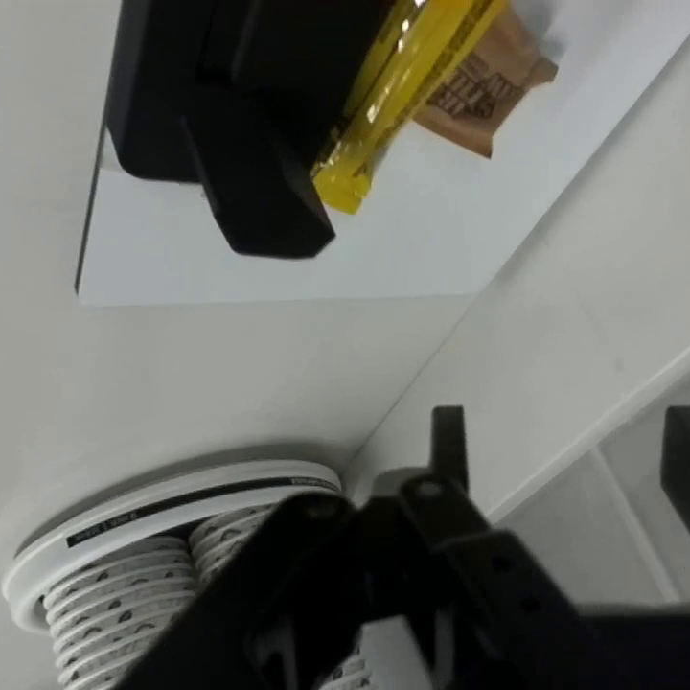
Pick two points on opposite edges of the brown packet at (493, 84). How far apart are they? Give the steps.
Actual size ~ 4.3 cm
Opposite edges: (449, 139), (532, 37)
Apparent size = sqrt((532 - 449)**2 + (139 - 37)**2) = 132 px
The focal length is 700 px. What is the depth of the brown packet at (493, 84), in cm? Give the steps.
Depth = focal length * actual size / apparent size = 700 * 4.3 / 132 = 22.8 cm
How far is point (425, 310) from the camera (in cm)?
38.8
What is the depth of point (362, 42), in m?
0.20
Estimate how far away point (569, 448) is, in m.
0.35
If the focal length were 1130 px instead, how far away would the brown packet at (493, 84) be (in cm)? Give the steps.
Depth = focal length * actual size / apparent size = 1130 * 4.3 / 132 = 36.8 cm
